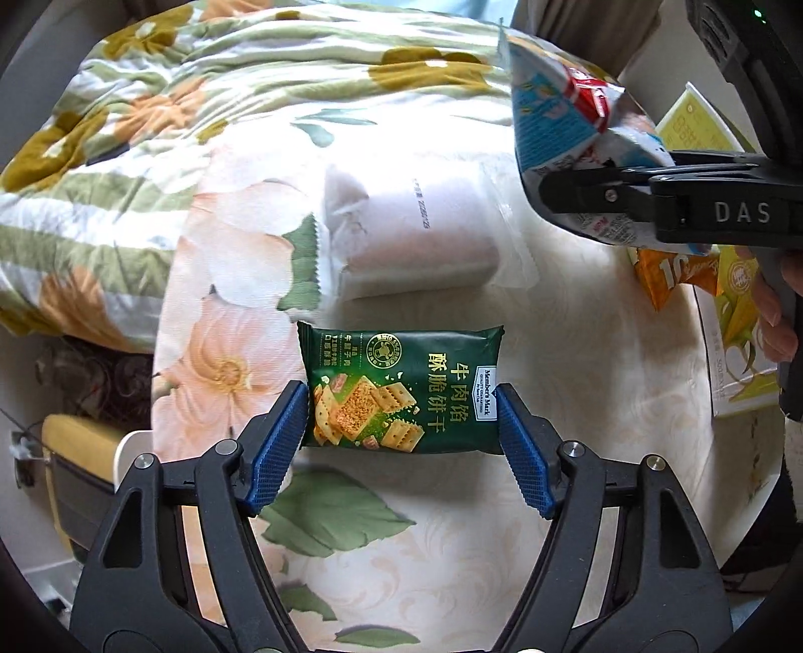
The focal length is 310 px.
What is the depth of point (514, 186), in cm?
19.0
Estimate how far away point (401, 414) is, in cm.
10.7
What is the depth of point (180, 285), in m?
0.136
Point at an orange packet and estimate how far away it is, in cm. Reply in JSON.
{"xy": [659, 270], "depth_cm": 14.6}
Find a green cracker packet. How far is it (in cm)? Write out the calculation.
Position in the image: (402, 391)
Opposite edges: (398, 451), (401, 331)
Apparent size = sqrt((401 - 398)**2 + (451 - 331)**2) = 120 px
Physical size ~ 4.5 cm
Distance = focal length * physical size / apparent size = 310 * 4.5 / 120 = 11.6 cm
